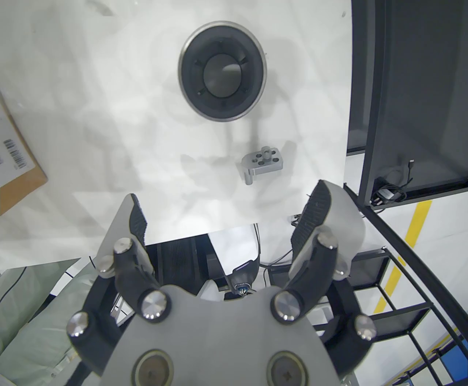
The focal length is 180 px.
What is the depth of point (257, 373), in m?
0.043
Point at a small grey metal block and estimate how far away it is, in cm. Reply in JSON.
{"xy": [267, 160], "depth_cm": 18.2}
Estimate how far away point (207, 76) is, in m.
0.159
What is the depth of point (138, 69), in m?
0.155
